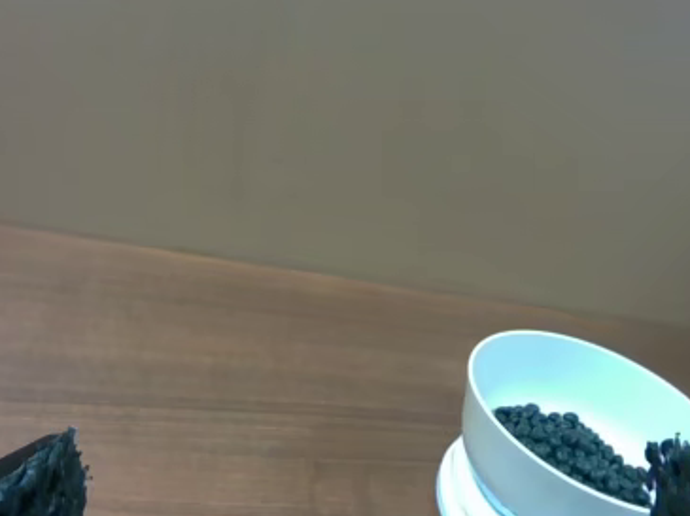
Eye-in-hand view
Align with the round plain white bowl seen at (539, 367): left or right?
right
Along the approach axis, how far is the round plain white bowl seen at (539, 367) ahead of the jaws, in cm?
29.3 centimetres
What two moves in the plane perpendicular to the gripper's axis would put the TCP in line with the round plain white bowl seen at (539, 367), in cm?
right by 11.3 centimetres / down by 19.7 centimetres
